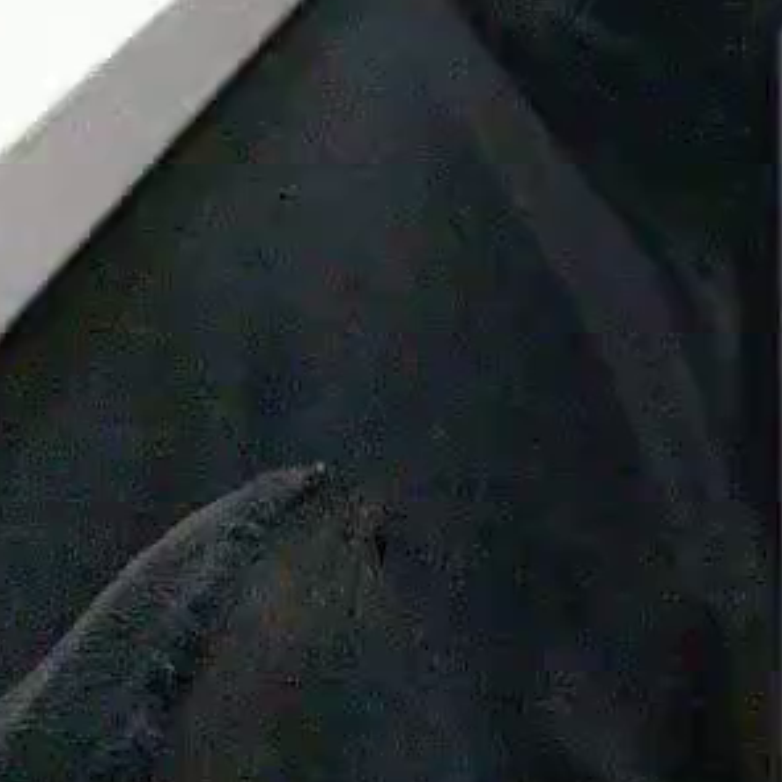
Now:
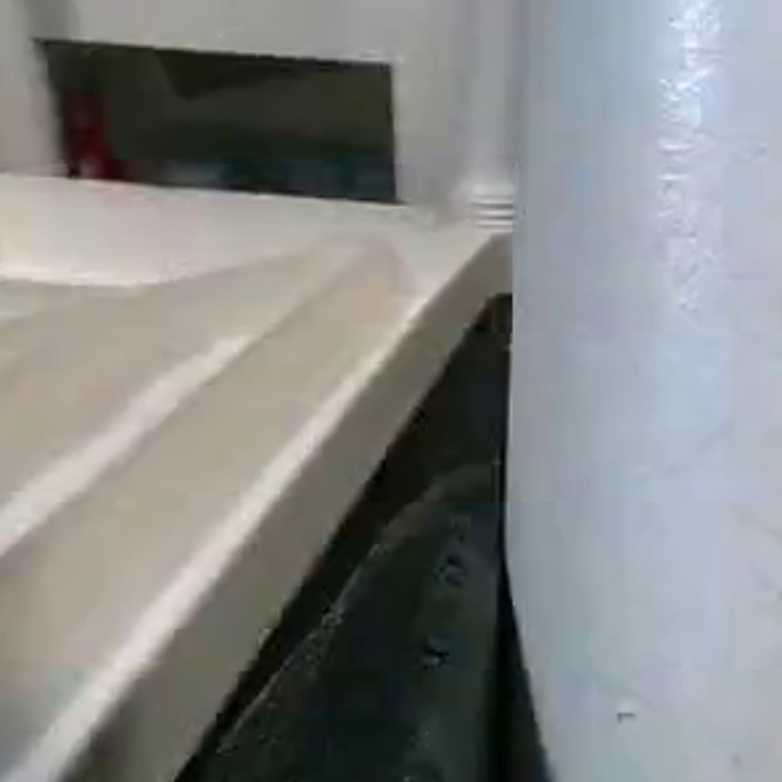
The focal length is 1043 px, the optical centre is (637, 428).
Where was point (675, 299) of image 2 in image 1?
moved
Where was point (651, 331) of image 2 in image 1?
moved
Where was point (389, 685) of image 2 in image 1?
on the gripper
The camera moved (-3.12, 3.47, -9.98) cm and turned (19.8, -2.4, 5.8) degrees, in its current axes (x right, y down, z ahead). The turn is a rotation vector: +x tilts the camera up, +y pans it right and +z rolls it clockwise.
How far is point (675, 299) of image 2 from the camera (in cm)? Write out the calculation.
Match in image 1: it moved, so can't triangulate
Estimated depth ≈ 8.3 cm
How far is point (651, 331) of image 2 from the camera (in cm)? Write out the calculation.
Match in image 1: it moved, so can't triangulate
Estimated depth ≈ 8.3 cm
